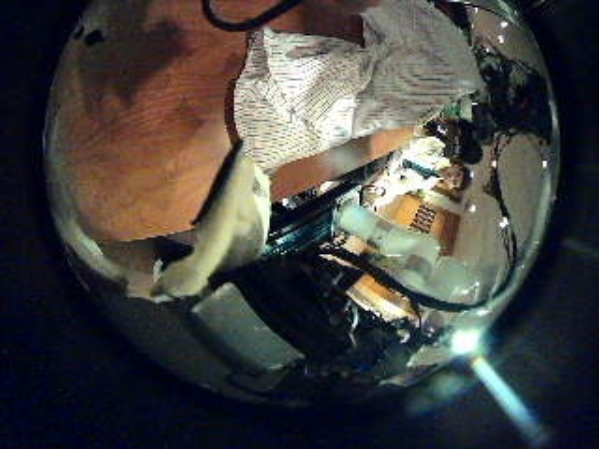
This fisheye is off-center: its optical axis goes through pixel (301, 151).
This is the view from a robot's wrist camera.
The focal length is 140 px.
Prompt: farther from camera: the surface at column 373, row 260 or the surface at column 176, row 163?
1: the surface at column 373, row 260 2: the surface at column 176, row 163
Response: 1: the surface at column 373, row 260

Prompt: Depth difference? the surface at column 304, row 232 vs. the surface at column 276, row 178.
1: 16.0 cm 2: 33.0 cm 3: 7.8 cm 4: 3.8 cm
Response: 1: 16.0 cm

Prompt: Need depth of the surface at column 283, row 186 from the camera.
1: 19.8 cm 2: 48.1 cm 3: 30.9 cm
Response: 1: 19.8 cm

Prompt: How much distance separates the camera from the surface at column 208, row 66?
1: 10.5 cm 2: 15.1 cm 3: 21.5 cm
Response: 1: 10.5 cm

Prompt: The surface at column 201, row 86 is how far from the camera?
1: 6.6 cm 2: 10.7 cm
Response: 2: 10.7 cm

